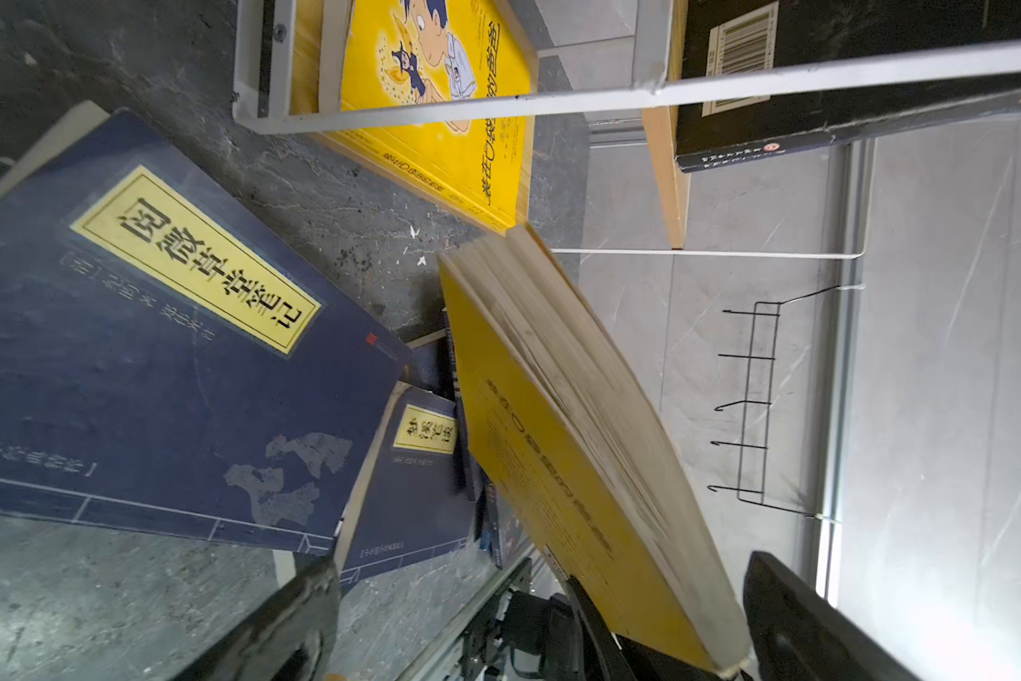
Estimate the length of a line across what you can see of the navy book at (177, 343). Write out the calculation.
Real span ~ 14.3 cm
Opposite edges: (154, 532), (199, 169)
Span in the image = sqrt((199 - 154)**2 + (532 - 169)**2) = 366 px
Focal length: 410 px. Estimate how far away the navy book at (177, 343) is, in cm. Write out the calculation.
Depth = focal length * real span / span in the image = 410 * 14.3 / 366 = 16.0 cm
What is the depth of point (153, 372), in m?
0.168
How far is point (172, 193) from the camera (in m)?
0.157
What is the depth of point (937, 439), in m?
0.675
